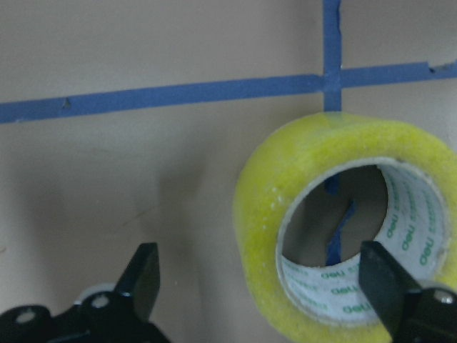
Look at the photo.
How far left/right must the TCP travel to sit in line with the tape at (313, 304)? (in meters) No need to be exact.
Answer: Close to 0.03 meters to the right.
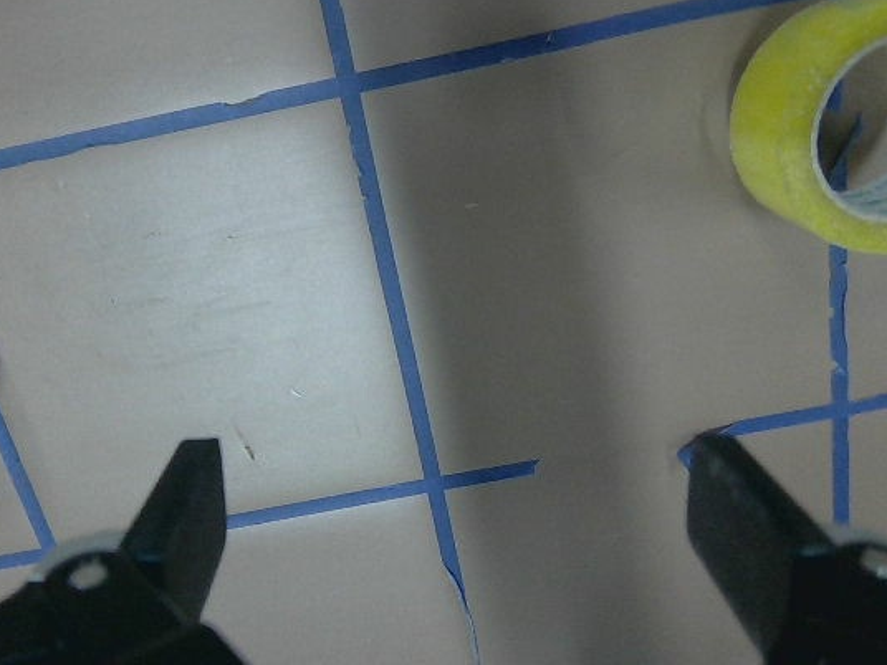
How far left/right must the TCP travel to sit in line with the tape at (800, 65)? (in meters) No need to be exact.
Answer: Close to 0.16 meters to the right.
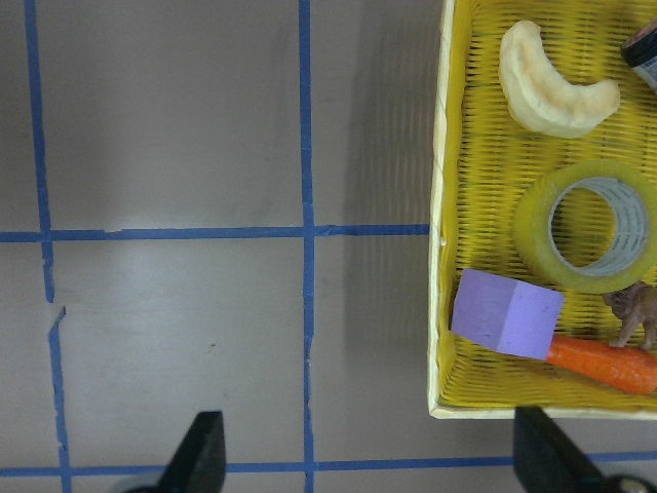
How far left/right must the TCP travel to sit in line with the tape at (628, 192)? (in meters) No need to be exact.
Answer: Close to 0.23 meters to the right.
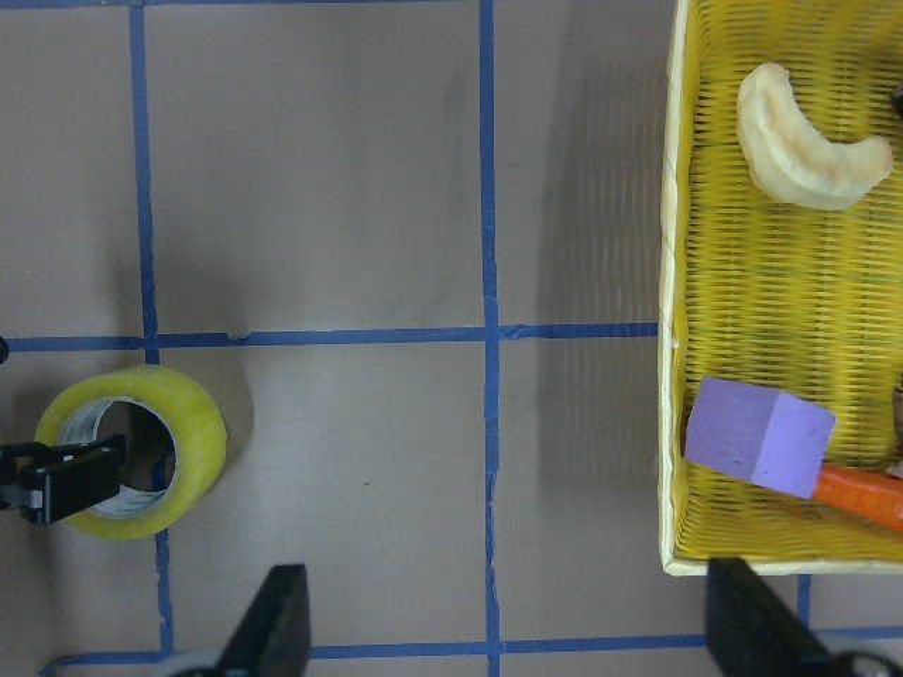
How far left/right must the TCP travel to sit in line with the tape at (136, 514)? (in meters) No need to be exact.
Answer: Close to 0.23 meters to the left.
